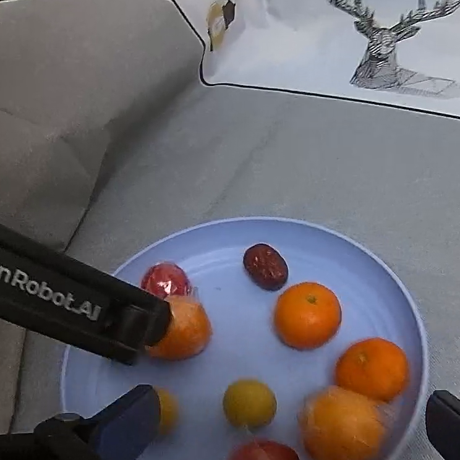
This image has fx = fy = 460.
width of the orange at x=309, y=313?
Around 3.6cm
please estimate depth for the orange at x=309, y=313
Around 24.5cm
